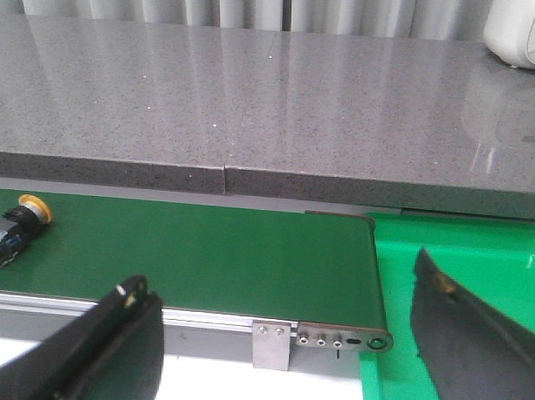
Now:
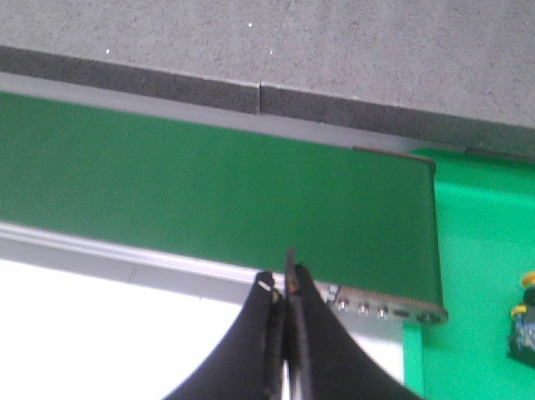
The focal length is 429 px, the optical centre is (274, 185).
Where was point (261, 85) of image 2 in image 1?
[225, 168]
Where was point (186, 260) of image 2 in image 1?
[163, 309]
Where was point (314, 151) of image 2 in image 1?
[271, 216]
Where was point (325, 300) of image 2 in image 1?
[289, 337]
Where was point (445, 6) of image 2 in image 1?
[372, 104]
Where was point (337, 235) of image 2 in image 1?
[293, 279]
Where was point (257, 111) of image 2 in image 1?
[223, 191]
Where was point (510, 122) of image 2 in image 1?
[428, 182]
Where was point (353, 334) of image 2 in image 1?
[317, 376]
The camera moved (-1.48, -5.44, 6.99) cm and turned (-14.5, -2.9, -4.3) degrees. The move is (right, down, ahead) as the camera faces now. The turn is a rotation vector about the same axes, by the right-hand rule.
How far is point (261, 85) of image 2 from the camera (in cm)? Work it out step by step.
In image 1: (225, 168)
Lens distortion: small
With the camera's turn undone = (225, 168) rotated by (14.5, 2.9, 4.3) degrees = (251, 53)
Parallax in y = 53 - 85 = -32 px
Pixels from centre = 53 - 185 = -132 px
Depth = (focal length · move down - pixels from centre · move ahead) / parallax = (429 · (-5.44) - (-132) · 6.99) / (-32) = (-2333.76 - (-922.68)) / (-32) = -1411.08 / (-32) = 44.1 cm
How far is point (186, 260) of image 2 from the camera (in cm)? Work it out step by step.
In image 1: (163, 309)
Lens distortion: small
With the camera's turn undone = (163, 309) rotated by (14.5, 2.9, 4.3) degrees = (185, 189)
Parallax in y = 189 - 260 = -71 px
Pixels from centre = 189 - 185 = 4 px
Depth = (focal length · move down - pixels from centre · move ahead) / parallax = (429 · (-5.44) - 4 · 6.99) / (-71) = (-2333.76 - 27.96) / (-71) = -2361.72 / (-71) = 33.3 cm
